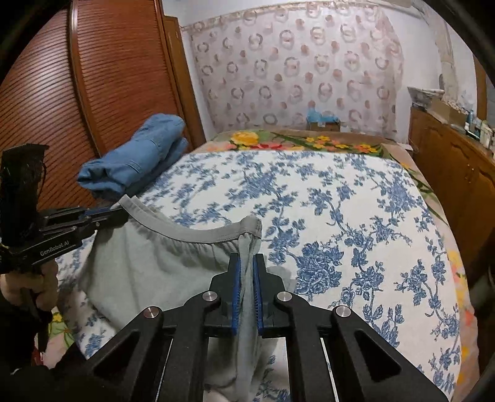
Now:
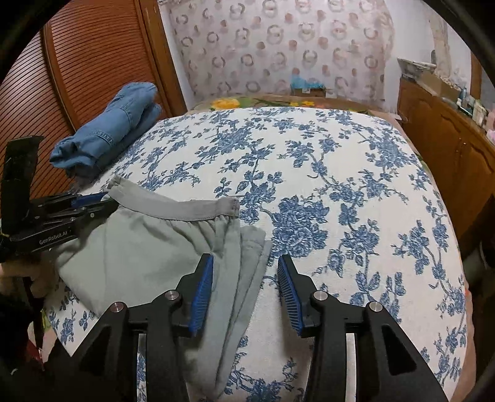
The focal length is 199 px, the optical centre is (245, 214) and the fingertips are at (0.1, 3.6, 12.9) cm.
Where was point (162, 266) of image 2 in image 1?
[190, 288]
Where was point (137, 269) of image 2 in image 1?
[166, 290]
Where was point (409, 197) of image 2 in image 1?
[412, 239]
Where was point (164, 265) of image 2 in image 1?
[191, 287]
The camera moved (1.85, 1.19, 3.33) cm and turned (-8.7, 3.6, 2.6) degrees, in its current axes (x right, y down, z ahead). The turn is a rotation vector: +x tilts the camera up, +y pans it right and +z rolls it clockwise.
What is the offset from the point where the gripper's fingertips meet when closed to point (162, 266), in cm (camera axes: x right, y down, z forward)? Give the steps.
In image 1: (190, 288)
Lens distortion: too large to triangulate
Depth ≈ 14.6 cm
Right of the camera ≈ -6.6 cm
Down from the camera ≈ 4.2 cm
Offset = (right, down, depth) − fingertips = (-6.6, 4.2, 14.6) − (0.1, 3.6, 12.9) = (-6.7, 0.6, 1.7) cm
Between the fingers? no
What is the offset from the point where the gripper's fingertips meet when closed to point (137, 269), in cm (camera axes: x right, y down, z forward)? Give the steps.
In image 1: (166, 290)
Lens distortion: too large to triangulate
Depth ≈ 14.6 cm
Right of the camera ≈ -9.1 cm
Down from the camera ≈ 4.7 cm
Offset = (right, down, depth) − fingertips = (-9.1, 4.7, 14.6) − (0.1, 3.6, 12.9) = (-9.2, 1.1, 1.7) cm
Between the fingers? no
